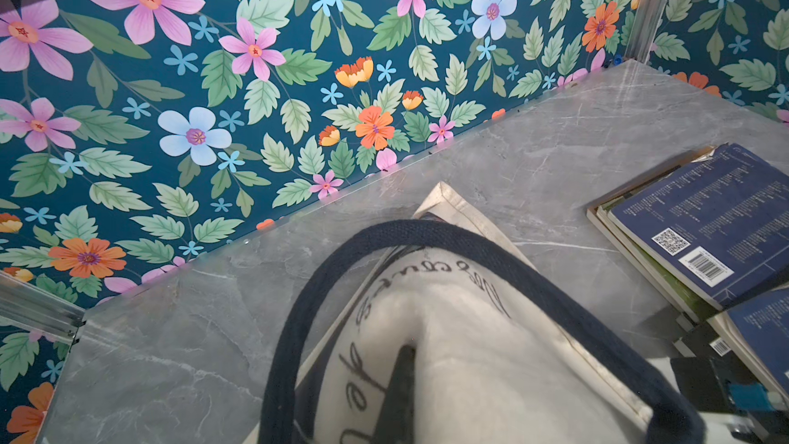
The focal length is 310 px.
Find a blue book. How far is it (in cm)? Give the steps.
Pixel: (726, 221)
Opposite edges: (701, 159), (770, 276)
Apparent size = √((770 − 701)² + (276 − 159)²) = 136 px
Physical size ≈ 14.9 cm
Distance from the camera = focal length × physical size ÷ apparent size = 310 × 14.9 ÷ 136 = 34.0 cm
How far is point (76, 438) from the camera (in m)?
0.381
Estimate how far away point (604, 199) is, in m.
0.450
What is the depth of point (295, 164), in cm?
53.0
